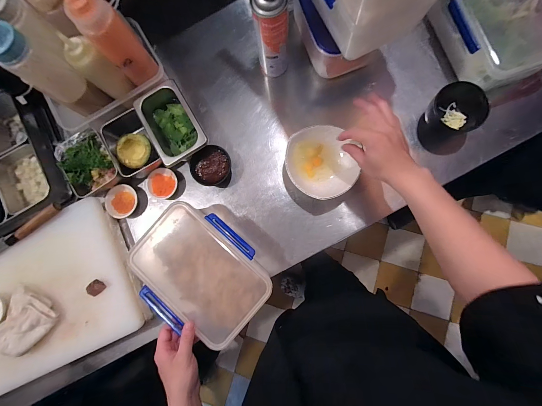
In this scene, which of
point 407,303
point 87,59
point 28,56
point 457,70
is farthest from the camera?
point 407,303

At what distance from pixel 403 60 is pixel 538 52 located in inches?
8.62

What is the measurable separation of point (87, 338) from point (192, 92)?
0.59 metres

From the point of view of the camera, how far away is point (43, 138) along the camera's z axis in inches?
21.86

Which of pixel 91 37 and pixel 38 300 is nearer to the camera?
pixel 91 37

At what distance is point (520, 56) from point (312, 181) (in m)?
0.44

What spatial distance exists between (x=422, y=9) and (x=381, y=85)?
0.587 feet

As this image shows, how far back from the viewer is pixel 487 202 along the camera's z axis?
1288 mm

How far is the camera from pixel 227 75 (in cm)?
56.1

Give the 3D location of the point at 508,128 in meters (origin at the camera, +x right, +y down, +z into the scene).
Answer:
(0.507, -0.159, 0.490)

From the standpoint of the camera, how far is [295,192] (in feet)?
1.67

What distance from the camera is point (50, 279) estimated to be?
476 mm

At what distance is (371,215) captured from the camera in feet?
1.64

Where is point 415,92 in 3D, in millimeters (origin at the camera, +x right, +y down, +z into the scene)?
(322, -246, 511)

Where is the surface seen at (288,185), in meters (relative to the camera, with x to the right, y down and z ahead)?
(0.038, -0.038, 0.511)

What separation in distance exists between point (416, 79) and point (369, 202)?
301mm

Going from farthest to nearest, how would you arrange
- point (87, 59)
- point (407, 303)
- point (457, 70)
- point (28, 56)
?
point (407, 303), point (457, 70), point (87, 59), point (28, 56)

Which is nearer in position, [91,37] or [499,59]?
[91,37]

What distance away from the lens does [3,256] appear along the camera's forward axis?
1.553 ft

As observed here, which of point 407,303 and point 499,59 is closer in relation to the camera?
point 499,59

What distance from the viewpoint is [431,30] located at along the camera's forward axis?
1.694 ft

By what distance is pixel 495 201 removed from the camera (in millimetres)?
1269

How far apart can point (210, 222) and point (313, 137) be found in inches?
10.60
